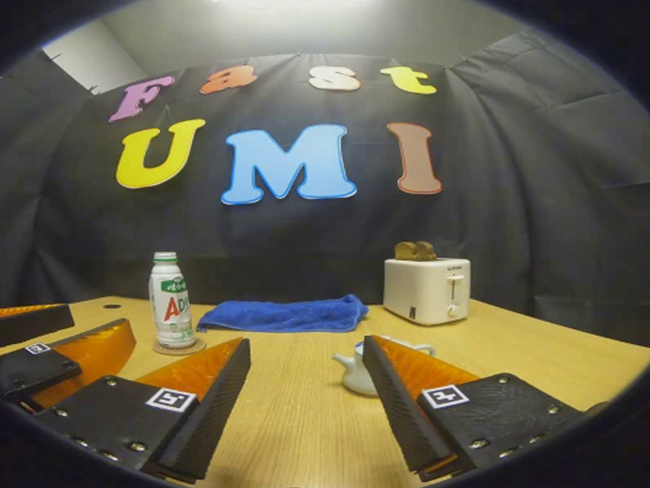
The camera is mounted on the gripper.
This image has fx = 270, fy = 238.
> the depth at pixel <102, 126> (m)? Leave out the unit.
0.700
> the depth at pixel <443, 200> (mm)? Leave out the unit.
733
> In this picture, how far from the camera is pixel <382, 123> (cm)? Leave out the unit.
73.6
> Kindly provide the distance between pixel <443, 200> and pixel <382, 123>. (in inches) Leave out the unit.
12.2
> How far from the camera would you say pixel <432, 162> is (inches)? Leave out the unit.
28.8
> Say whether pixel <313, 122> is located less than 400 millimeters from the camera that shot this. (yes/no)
no
